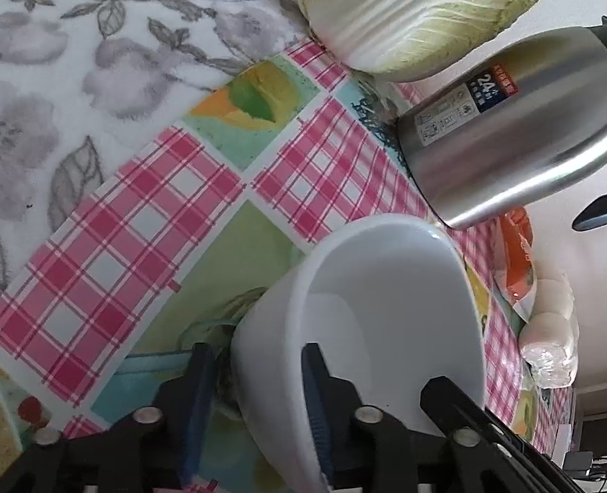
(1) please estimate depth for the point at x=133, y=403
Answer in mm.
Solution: approx. 98 millimetres
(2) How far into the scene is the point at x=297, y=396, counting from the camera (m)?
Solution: approx. 0.072 metres
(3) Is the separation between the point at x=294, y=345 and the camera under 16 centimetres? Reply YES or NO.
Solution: YES
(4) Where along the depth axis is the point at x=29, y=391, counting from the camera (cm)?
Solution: approx. 7.6 centimetres
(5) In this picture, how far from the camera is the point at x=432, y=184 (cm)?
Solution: approx. 26.2 centimetres
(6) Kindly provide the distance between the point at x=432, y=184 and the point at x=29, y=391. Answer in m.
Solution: approx. 0.291 metres
